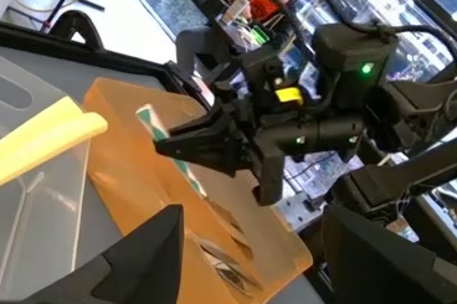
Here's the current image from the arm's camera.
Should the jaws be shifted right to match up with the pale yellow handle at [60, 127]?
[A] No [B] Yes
A

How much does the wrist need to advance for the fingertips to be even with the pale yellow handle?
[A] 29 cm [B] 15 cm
B

